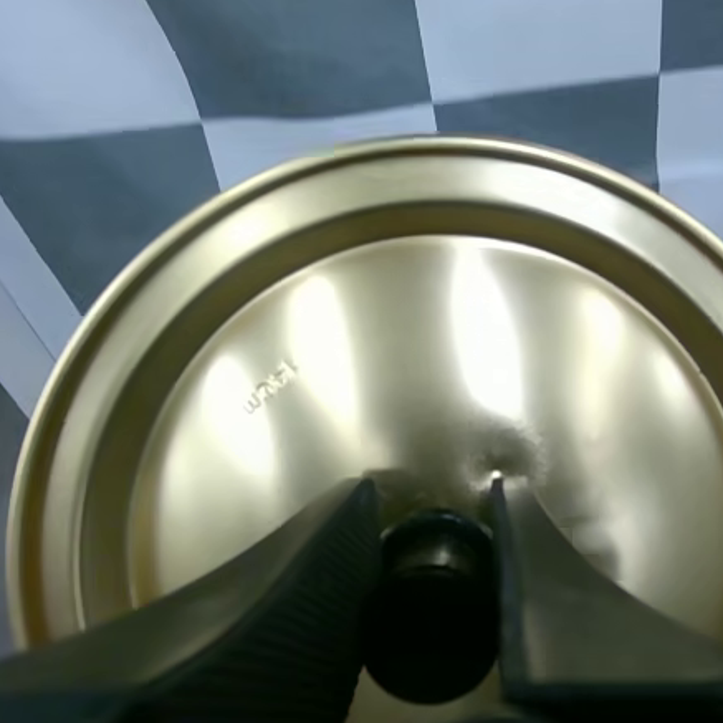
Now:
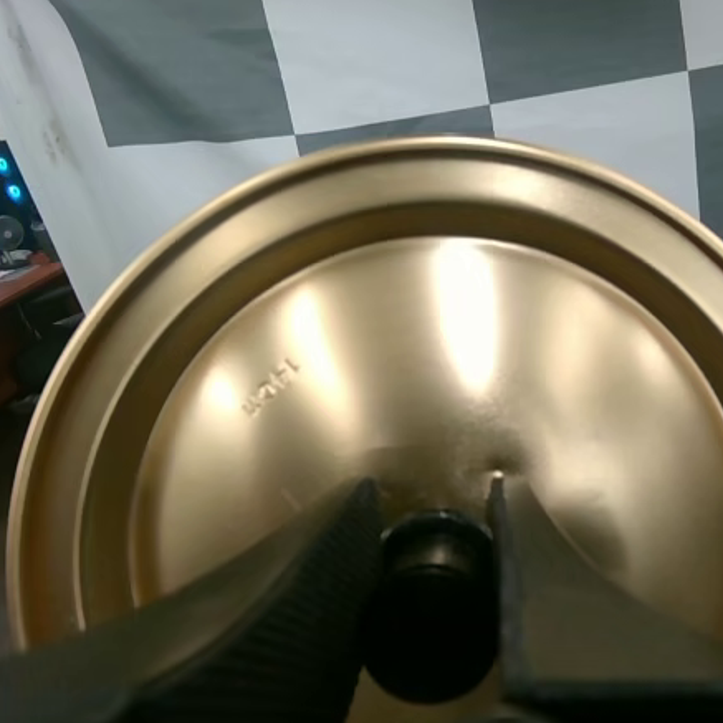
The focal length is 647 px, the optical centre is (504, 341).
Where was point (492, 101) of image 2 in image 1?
out of view
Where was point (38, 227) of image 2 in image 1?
out of view
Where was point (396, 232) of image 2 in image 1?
moved
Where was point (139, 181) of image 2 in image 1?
out of view
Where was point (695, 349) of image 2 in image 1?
moved
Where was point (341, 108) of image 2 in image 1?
out of view
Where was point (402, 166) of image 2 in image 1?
moved
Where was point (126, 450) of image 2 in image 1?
moved
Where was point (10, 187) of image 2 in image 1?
out of view
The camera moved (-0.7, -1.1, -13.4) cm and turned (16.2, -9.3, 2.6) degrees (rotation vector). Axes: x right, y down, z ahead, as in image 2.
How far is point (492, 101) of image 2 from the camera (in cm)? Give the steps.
Match in image 1: out of view, so can't triangulate
Depth by eye ~ 51.1 cm
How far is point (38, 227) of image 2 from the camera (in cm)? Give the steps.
Match in image 1: out of view, so can't triangulate
Depth by eye ~ 312.5 cm
